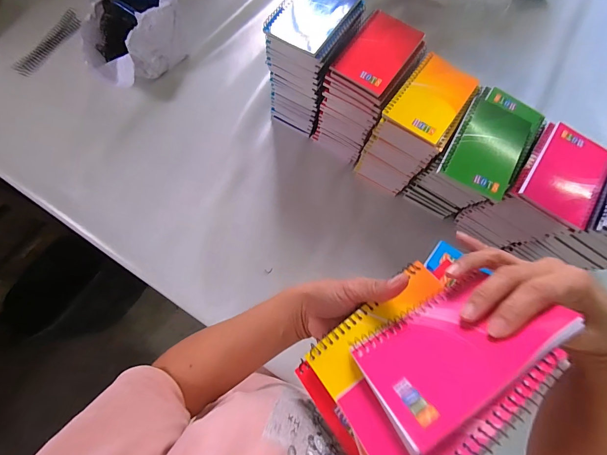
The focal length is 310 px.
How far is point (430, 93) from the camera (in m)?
0.420
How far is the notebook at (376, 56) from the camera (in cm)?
44.1
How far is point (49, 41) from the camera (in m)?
0.609
